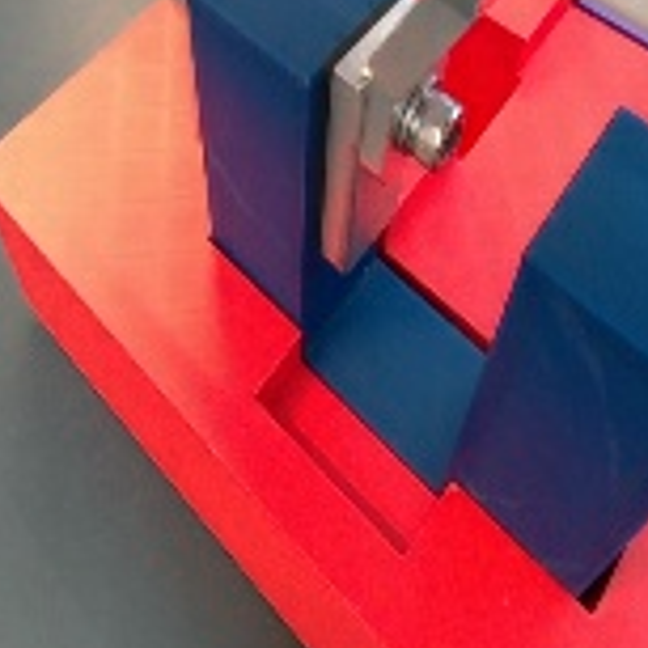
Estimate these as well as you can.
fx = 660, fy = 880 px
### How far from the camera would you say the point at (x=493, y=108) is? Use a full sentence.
Looking through the camera, the point at (x=493, y=108) is about 21.9 cm away.

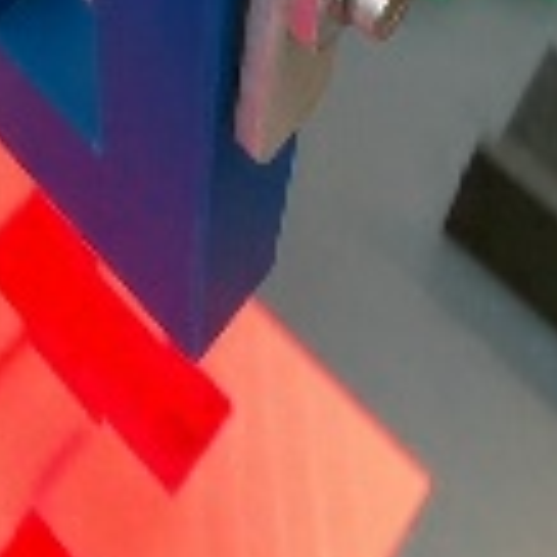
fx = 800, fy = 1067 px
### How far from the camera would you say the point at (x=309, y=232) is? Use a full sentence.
Looking through the camera, the point at (x=309, y=232) is about 39.2 cm away.

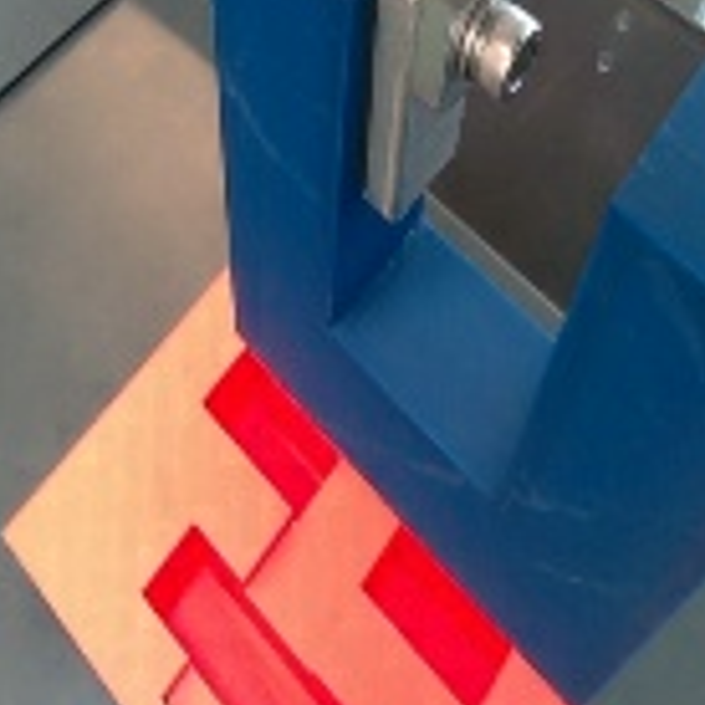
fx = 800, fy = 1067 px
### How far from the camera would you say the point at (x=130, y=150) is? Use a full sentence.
Looking through the camera, the point at (x=130, y=150) is about 51.3 cm away.

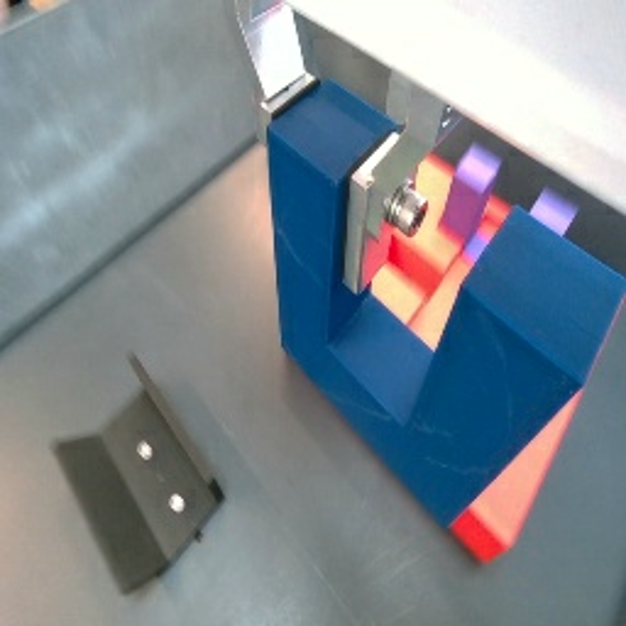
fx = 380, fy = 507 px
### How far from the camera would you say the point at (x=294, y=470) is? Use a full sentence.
Looking through the camera, the point at (x=294, y=470) is about 34.4 cm away.

